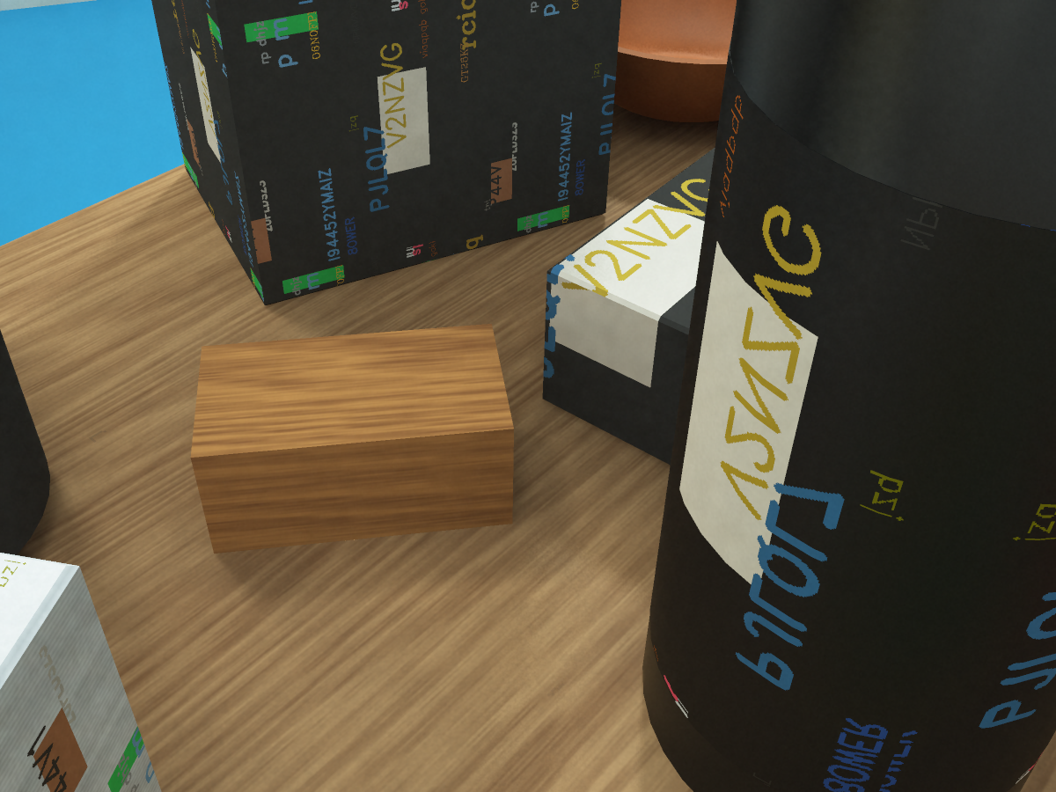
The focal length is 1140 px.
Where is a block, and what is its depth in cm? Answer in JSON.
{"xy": [352, 437], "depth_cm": 20.1}
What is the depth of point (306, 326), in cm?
26.6
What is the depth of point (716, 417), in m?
0.137
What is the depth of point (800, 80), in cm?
10.5
